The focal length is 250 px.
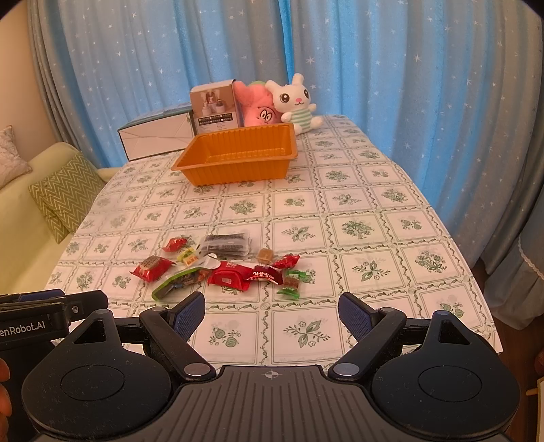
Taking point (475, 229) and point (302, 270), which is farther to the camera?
point (475, 229)

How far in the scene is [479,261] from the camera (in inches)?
44.39

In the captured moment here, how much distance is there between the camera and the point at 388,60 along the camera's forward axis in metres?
0.712

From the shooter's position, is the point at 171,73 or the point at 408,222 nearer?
the point at 408,222

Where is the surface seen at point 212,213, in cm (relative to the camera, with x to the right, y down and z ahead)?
(-11.7, -4.4, 49.8)

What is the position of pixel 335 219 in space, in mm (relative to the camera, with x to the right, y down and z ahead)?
(113, -27, 441)

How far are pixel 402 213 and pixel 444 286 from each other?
17.3 centimetres

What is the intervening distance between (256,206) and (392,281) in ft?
0.945

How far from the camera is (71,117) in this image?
3.597 feet

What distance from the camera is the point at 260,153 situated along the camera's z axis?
25.95 inches

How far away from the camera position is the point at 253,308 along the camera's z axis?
0.330 metres

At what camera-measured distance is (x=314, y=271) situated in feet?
1.193

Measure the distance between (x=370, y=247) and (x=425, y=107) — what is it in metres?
0.754

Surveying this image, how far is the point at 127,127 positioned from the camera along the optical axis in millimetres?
701

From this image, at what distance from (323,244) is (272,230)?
9.4 cm

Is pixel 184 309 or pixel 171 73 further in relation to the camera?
pixel 171 73

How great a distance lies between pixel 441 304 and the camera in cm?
28.4

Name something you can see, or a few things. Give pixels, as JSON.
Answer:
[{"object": "orange tray", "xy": [238, 155]}]
